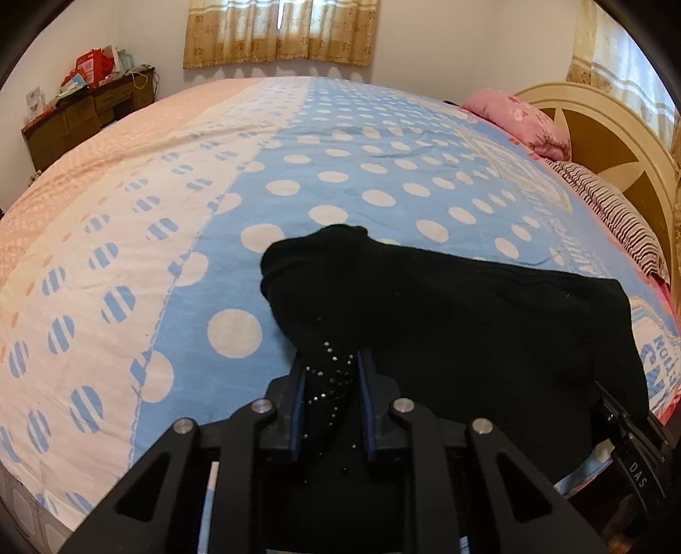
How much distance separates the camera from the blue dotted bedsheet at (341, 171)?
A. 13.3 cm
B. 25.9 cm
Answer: B
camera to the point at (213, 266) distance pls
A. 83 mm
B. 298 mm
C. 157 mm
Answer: C
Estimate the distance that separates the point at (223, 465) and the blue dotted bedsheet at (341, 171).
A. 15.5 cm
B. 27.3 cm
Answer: B
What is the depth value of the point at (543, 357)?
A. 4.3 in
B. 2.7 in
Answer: A
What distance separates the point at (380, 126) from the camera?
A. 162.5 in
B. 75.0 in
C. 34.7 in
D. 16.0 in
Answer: D
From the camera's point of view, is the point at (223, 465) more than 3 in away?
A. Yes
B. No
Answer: B
